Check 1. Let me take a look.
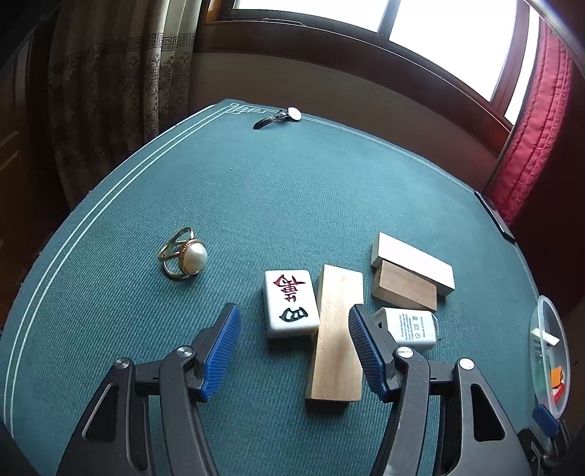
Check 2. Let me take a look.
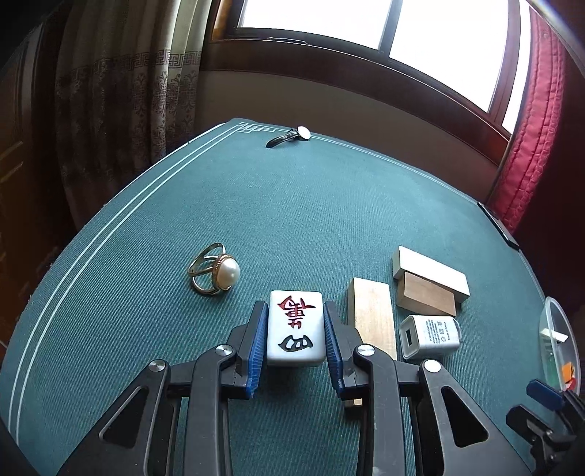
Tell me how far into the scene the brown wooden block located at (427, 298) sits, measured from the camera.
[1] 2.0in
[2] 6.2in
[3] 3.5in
2
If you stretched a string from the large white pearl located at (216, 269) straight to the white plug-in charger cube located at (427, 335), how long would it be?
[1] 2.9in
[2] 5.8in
2
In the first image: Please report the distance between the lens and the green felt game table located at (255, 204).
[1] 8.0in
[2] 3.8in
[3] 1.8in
1
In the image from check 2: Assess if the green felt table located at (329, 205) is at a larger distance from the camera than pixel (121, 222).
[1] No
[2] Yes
2
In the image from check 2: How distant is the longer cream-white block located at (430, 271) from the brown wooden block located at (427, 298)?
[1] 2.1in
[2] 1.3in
2
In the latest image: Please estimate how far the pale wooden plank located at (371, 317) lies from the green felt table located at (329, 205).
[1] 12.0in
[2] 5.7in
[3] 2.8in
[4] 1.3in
2
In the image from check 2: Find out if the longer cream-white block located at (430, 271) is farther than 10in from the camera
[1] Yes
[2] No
2
